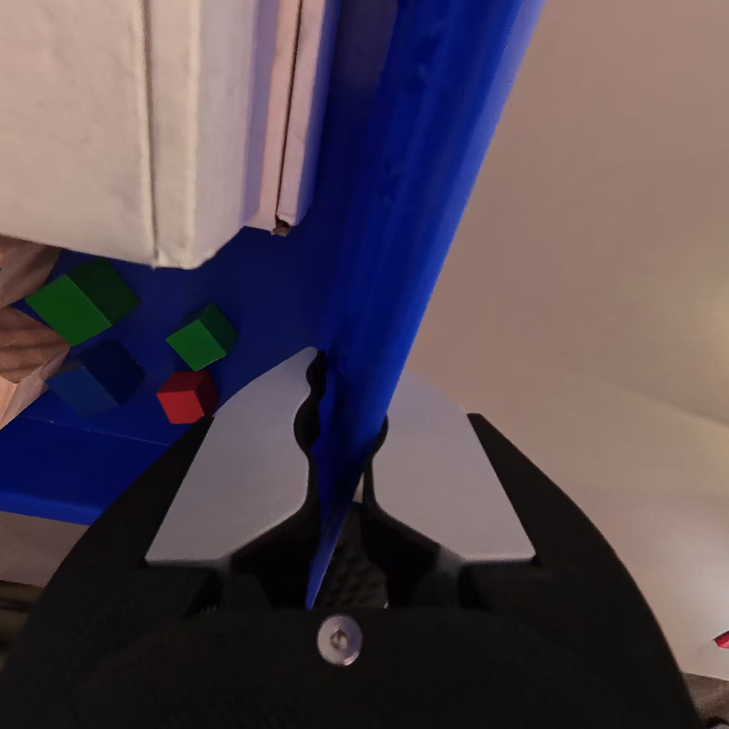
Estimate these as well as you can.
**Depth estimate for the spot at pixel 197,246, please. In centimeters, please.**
6.1 centimeters

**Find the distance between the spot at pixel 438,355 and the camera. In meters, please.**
0.196 meters

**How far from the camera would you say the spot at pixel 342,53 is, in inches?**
5.0 inches

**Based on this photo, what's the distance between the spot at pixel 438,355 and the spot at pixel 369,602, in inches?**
8.2 inches

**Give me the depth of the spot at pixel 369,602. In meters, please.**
0.284 meters

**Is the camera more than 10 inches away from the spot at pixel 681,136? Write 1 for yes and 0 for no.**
0

